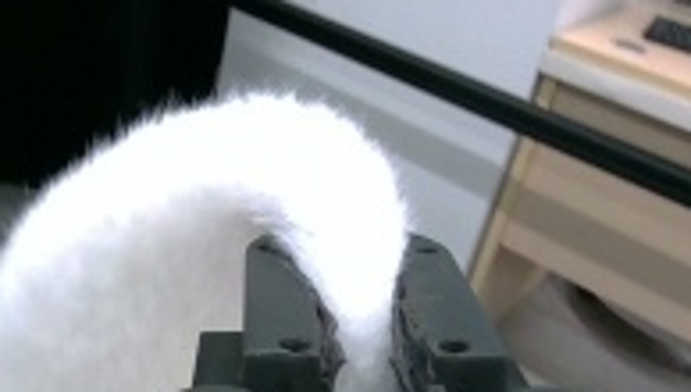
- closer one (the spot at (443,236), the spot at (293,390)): spot at (293,390)
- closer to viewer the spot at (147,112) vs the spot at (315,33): spot at (315,33)
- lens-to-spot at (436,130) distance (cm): 151
